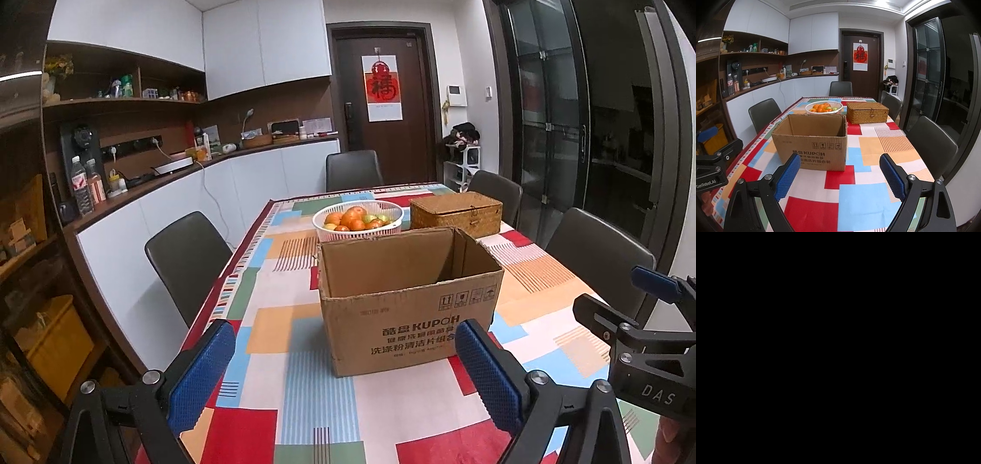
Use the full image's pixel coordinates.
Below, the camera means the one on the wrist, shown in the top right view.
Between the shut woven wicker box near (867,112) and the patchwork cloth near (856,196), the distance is 0.478 meters.
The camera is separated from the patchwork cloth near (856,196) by 0.265 meters.
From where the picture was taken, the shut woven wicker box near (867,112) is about 0.640 meters away.
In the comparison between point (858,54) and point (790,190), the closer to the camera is point (790,190).
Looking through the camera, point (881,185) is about 0.291 meters away.
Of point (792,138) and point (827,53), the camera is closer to point (792,138).
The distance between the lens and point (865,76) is 2.343 meters.
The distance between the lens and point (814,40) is 1.602 meters.
